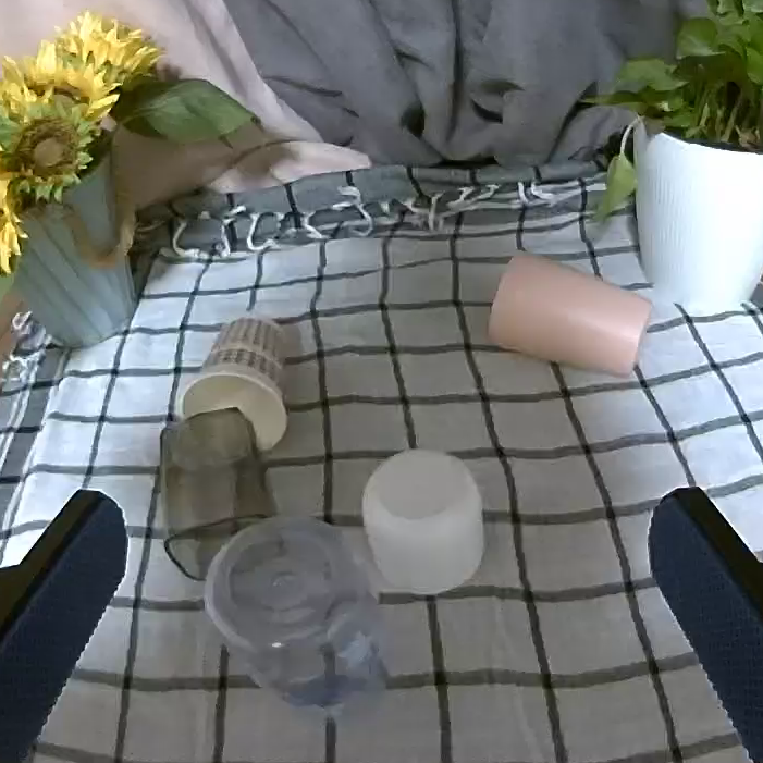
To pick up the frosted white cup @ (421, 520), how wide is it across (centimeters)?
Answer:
6.3 cm
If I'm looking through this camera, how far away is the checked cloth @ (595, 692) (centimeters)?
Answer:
29.1 cm
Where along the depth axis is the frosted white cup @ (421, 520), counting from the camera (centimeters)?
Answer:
32.5 cm
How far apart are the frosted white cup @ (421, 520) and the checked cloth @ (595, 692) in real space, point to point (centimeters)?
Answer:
13.2 cm
